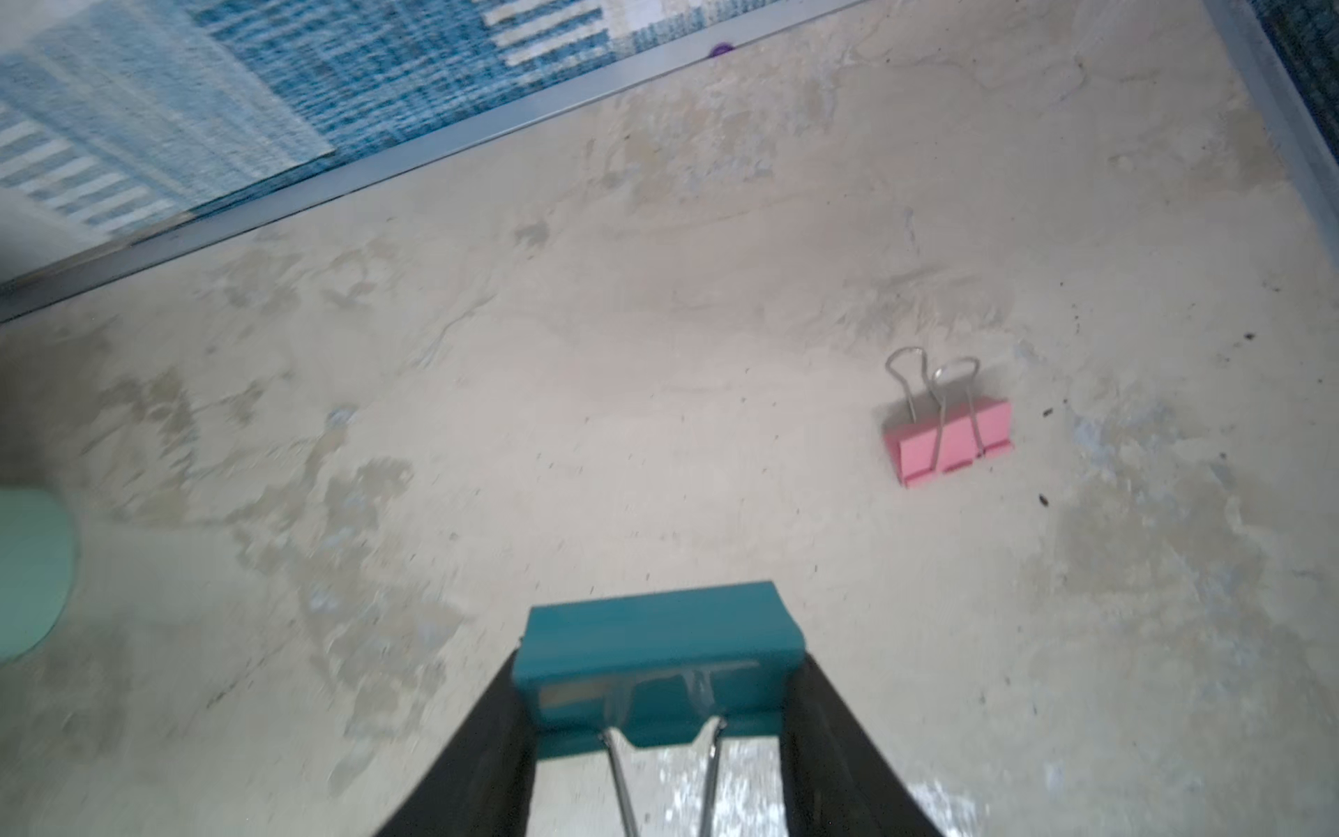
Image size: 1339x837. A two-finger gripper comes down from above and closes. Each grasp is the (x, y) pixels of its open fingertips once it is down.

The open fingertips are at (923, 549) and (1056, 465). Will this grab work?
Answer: No

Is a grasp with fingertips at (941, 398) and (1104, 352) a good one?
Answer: No

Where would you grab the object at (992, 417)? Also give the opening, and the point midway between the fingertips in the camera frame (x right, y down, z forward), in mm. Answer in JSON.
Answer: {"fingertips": [[880, 484], [1008, 397]], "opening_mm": 72, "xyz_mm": [137, 12, 228]}

